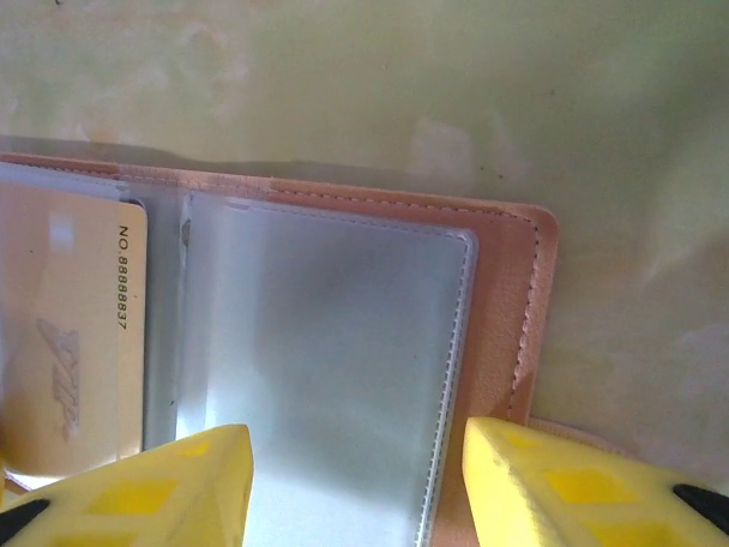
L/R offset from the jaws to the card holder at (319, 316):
0.3 inches left
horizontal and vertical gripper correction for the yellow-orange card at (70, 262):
2.9 inches left, 0.8 inches up
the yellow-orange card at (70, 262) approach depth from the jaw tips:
1.5 inches
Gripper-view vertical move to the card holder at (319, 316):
Up
